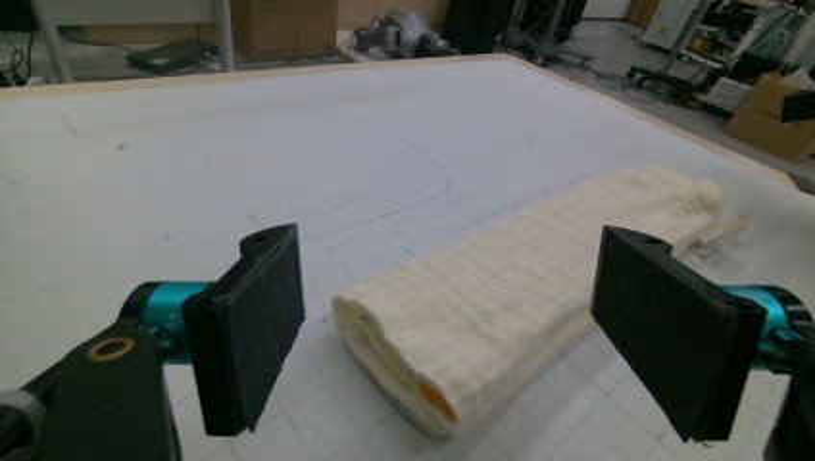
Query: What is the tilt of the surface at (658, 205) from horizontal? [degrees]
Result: 20 deg
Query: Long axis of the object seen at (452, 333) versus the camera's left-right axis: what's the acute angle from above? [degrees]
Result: 39 deg
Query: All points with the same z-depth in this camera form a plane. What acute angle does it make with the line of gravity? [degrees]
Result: 37 deg
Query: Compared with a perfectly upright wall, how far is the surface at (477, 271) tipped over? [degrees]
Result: 82 deg
